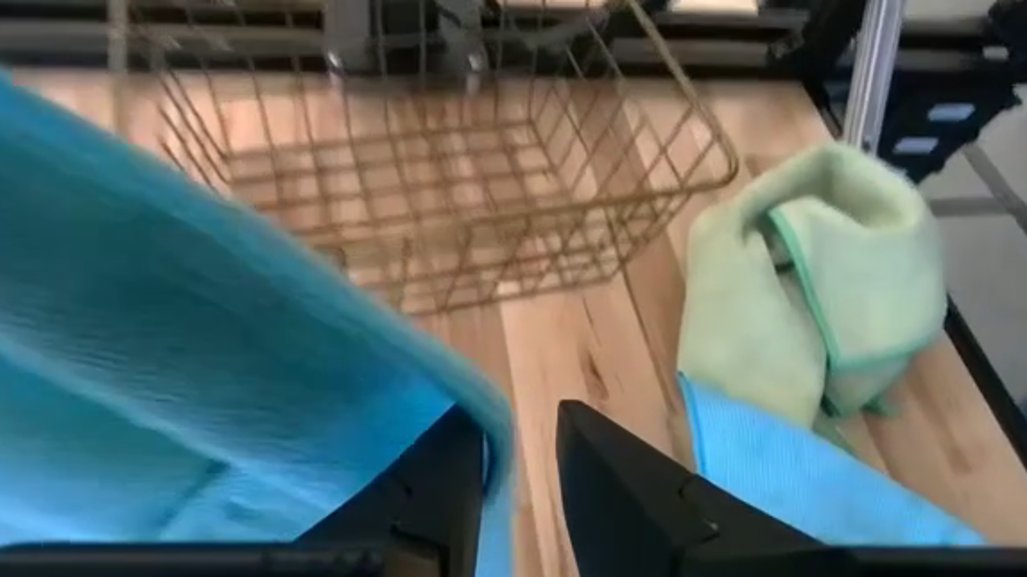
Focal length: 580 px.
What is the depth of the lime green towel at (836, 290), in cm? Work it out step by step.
Physical span ≈ 14.2 cm
Endpoints: (691, 229), (934, 332)
Apparent span = √((934 - 691)² + (332 - 229)²) = 264 px
Depth = focal length × physical span / apparent span = 580 × 14.2 / 264 = 31.2 cm
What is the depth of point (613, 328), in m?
0.352
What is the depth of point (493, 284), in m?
0.355
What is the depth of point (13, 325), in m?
0.099
